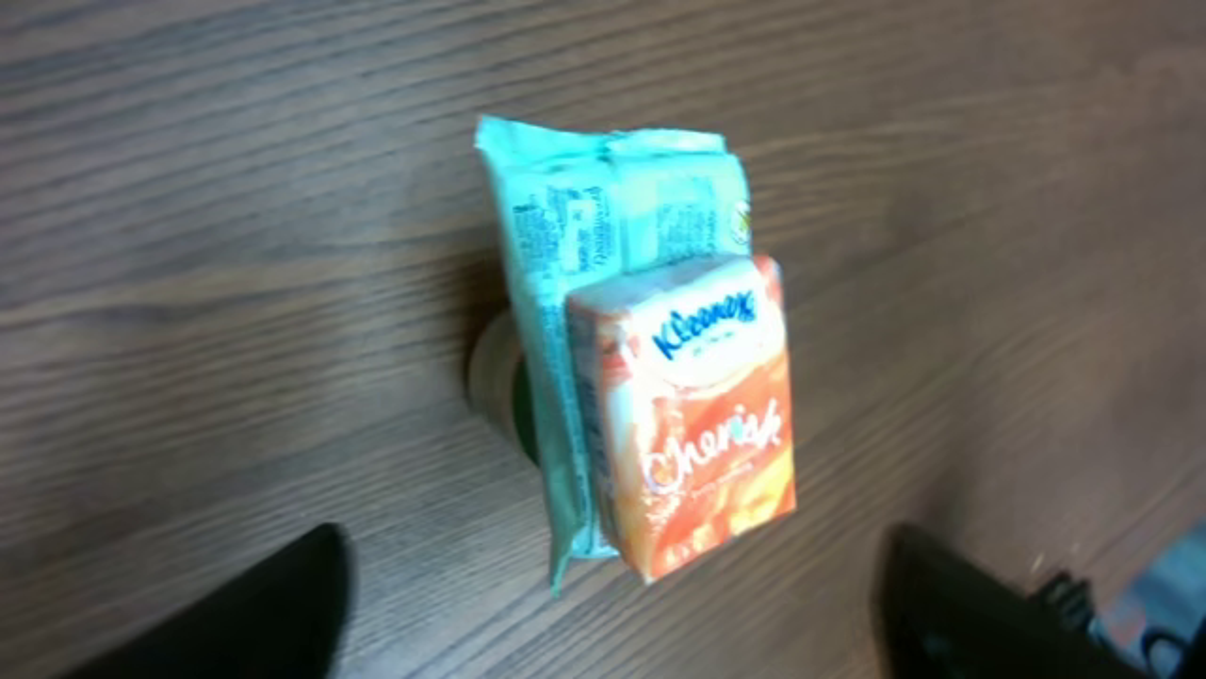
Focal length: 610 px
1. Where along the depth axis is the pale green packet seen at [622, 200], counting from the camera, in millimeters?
Depth: 159 mm.
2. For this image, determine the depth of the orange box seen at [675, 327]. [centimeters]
14.4 cm from the camera.
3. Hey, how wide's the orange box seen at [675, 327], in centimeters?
Approximately 5.6 cm.
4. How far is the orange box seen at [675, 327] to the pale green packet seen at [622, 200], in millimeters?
Around 38 mm.
